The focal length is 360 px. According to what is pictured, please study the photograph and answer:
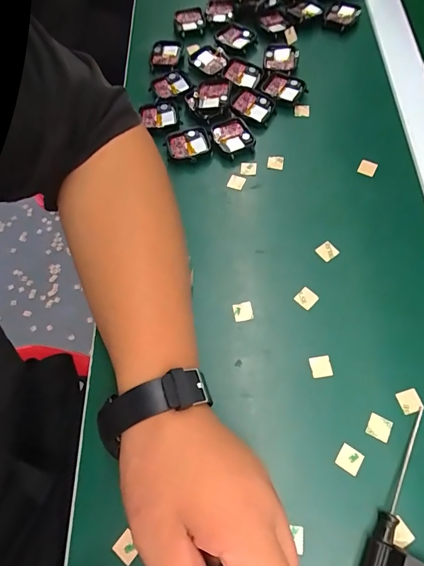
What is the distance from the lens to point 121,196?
10.14 inches

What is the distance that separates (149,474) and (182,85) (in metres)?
0.388

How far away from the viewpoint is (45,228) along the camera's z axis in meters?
1.213

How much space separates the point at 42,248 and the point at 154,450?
113.0cm

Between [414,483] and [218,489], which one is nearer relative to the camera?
[218,489]

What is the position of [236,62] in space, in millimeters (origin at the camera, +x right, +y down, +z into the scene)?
(27, -246, 404)

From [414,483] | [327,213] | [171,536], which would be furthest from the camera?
[327,213]

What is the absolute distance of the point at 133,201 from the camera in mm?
258

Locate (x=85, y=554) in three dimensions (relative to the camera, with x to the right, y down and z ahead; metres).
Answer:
(-0.085, 0.182, 0.244)

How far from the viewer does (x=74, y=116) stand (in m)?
0.250

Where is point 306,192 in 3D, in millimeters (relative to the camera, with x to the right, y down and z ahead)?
(96, -92, 369)

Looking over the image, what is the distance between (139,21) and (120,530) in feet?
1.794

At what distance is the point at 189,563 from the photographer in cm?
17.9

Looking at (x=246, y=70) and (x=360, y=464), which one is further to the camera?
(x=246, y=70)

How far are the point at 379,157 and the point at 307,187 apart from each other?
73 mm

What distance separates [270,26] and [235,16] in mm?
46

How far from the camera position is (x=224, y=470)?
19.4 cm

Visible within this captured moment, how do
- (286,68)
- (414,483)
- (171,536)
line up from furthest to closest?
1. (286,68)
2. (414,483)
3. (171,536)

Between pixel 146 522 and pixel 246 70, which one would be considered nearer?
pixel 146 522

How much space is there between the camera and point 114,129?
0.905ft

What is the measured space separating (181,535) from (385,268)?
10.45 inches

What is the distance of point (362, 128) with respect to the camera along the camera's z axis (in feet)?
1.192

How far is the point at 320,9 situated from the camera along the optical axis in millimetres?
447
